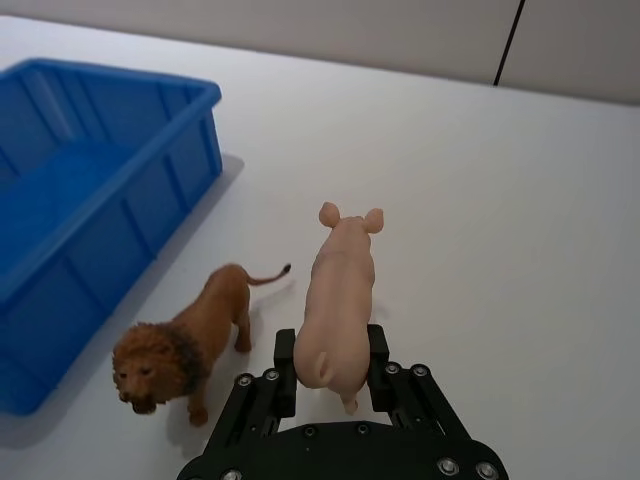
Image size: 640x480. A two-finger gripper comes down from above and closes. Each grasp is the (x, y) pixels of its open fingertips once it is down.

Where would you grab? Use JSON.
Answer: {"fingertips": [[159, 316], [246, 353]]}

